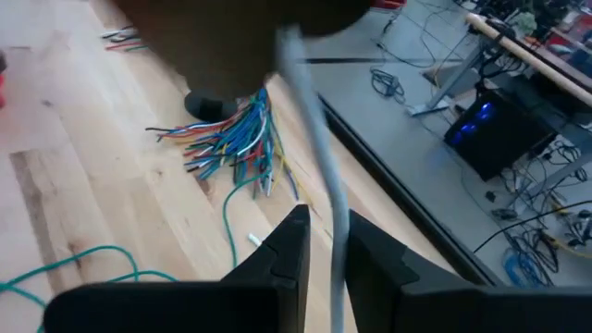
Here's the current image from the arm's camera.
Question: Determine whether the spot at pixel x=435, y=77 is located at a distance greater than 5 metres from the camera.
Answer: no

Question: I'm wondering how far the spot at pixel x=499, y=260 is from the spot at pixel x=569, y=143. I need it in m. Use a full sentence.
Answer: Measured in 3D, the distance from the spot at pixel x=569, y=143 to the spot at pixel x=499, y=260 is 1.07 metres.

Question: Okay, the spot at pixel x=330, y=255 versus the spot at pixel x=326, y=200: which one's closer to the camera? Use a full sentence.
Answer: Looking at the spot at pixel x=330, y=255 and the spot at pixel x=326, y=200, the camera sits closer to the spot at pixel x=330, y=255.

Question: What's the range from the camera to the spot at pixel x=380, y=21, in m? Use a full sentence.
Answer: The z-distance from the camera to the spot at pixel x=380, y=21 is 3.67 metres.

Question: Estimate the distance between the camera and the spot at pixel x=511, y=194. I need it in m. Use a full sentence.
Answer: The distance from the camera to the spot at pixel x=511, y=194 comes out to 2.12 metres.

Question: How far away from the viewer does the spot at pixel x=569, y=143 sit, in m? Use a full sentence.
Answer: The camera sees the spot at pixel x=569, y=143 at a depth of 2.00 metres.

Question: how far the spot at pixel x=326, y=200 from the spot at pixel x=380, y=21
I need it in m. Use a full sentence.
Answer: The distance of the spot at pixel x=326, y=200 from the spot at pixel x=380, y=21 is about 3.92 metres.

